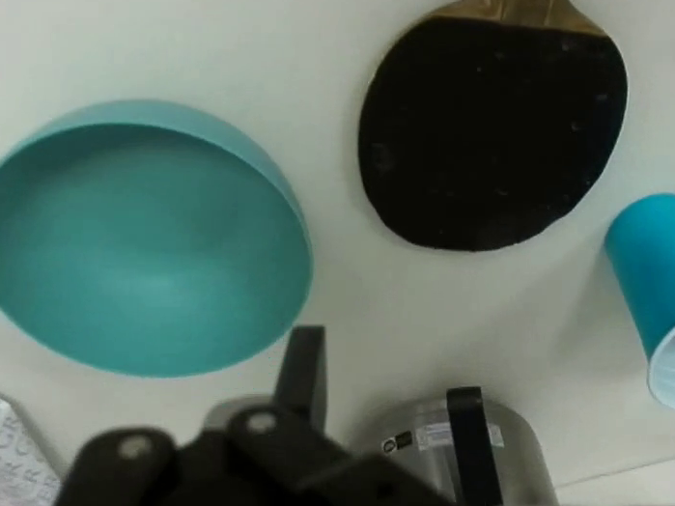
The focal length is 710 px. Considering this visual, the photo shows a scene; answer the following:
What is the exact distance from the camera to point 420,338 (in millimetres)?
512

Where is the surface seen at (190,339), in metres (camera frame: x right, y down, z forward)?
(-0.092, 0.055, 0.450)

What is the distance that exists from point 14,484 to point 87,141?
28.2cm

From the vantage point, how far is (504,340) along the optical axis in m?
0.515

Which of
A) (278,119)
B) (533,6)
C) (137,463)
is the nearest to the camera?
(137,463)

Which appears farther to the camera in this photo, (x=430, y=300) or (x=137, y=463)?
(x=430, y=300)

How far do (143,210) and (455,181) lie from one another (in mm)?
184

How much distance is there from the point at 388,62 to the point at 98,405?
0.342m

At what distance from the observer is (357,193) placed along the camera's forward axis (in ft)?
1.422

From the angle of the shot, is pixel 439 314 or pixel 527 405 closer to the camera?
pixel 439 314

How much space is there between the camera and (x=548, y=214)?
0.437m

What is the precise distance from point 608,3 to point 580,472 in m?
0.423

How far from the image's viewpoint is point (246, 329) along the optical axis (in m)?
0.442

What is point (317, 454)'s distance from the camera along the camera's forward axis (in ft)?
0.346

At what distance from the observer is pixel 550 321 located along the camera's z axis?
50.4 centimetres

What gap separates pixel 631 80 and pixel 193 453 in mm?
358

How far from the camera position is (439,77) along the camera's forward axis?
0.380 meters

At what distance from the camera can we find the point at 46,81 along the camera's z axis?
1.254ft

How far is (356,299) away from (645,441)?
30.6 centimetres

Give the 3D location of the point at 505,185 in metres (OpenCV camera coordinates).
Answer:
(0.102, -0.040, 0.424)

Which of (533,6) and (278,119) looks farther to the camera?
(278,119)

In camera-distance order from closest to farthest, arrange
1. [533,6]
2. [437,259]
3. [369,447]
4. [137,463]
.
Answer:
[137,463] → [533,6] → [437,259] → [369,447]

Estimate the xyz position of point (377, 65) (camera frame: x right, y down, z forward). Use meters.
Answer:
(0.021, -0.100, 0.381)
